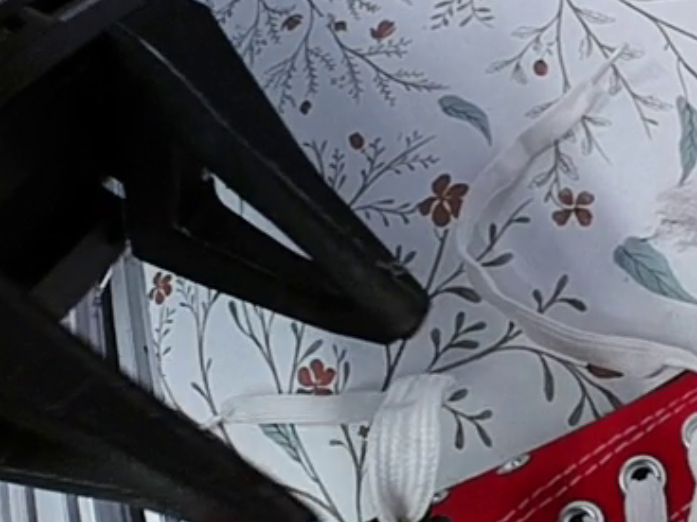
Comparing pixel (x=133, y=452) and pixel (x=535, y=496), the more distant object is pixel (x=535, y=496).
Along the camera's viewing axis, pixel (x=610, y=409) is 17.1 cm out.
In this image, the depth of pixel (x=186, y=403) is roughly 24.1 cm.
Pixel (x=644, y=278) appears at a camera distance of 18.1 cm.
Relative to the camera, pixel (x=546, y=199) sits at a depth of 20.7 cm.
